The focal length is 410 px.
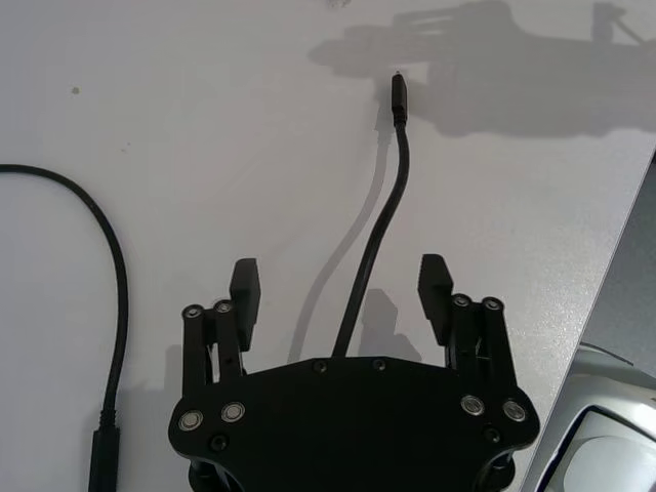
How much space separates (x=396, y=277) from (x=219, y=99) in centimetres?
16.2

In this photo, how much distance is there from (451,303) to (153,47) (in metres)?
0.27

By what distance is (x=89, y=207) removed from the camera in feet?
0.72

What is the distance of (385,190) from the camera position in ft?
0.78

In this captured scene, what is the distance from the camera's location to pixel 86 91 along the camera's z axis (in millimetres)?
261

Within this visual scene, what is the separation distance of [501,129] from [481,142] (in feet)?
0.06

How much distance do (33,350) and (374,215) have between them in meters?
0.18

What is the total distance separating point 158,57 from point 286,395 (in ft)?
0.86

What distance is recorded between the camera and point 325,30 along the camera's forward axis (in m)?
0.30

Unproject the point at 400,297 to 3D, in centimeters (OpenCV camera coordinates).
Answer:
(3.8, 2.6, 20.9)

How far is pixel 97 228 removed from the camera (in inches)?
8.60

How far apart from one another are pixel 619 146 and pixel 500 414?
23.7 centimetres

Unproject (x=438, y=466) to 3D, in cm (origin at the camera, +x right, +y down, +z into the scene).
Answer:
(2.5, 4.9, 8.9)

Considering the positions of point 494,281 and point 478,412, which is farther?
point 494,281

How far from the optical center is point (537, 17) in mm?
305

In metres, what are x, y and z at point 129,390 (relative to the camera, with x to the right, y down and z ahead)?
(-0.091, 0.065, 0.184)

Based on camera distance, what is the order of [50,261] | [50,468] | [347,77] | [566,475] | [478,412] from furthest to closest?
[566,475] → [347,77] → [50,261] → [50,468] → [478,412]

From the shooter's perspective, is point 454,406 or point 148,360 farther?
point 148,360

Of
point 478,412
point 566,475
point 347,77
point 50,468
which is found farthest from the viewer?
point 566,475

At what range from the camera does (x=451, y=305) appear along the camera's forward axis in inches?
5.87

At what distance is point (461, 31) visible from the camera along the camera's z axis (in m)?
0.30

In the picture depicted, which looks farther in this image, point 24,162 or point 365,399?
point 24,162

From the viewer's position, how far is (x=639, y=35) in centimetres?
29.7
